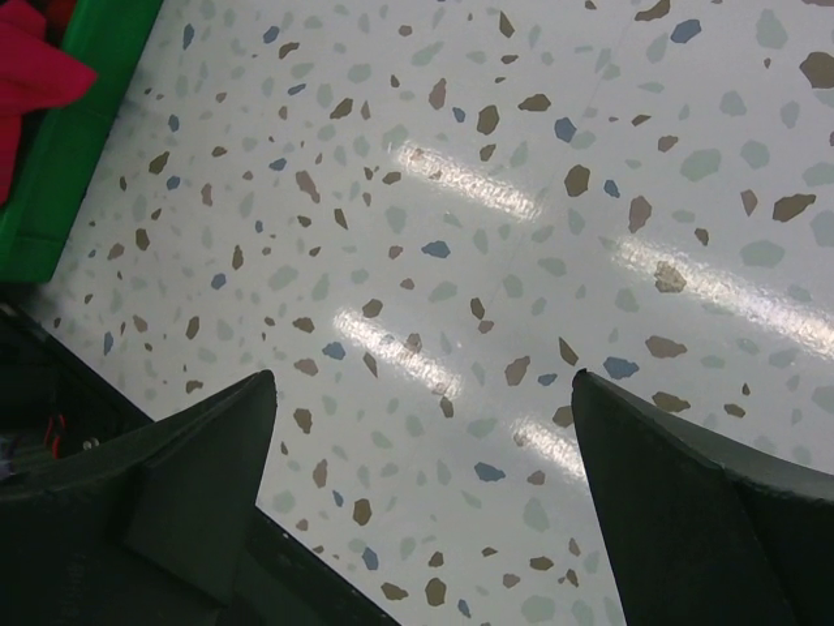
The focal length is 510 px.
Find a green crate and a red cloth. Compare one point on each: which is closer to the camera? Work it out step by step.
Green crate: at (108, 31), depth: about 41.3 cm
Red cloth: at (42, 77), depth: about 37.2 cm
Compare the depths: 37.2 < 41.3
Closer to the camera: red cloth
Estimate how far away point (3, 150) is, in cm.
38.6
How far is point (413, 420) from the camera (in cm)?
34.0
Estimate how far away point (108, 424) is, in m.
0.437
